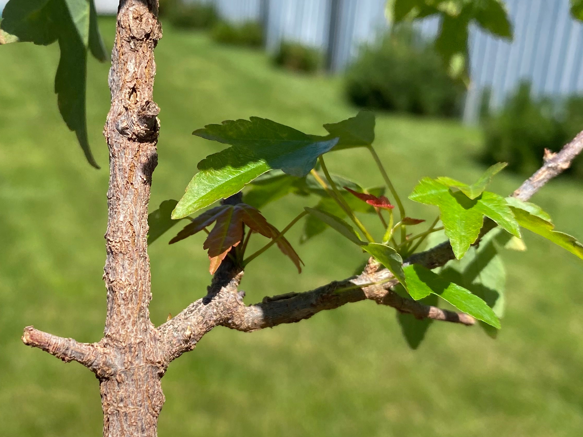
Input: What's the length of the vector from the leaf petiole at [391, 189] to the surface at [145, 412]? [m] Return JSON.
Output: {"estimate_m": 0.097}
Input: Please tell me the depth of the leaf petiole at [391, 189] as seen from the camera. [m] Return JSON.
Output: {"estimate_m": 0.386}
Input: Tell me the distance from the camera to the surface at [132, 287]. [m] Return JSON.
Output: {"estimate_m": 0.353}
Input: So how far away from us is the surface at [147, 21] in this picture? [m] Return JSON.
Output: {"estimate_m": 0.346}
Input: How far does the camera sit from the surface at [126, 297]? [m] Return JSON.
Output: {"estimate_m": 0.354}
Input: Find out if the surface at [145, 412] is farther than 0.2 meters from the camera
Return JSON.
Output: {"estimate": true}
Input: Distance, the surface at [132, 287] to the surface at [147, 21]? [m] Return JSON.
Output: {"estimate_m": 0.070}
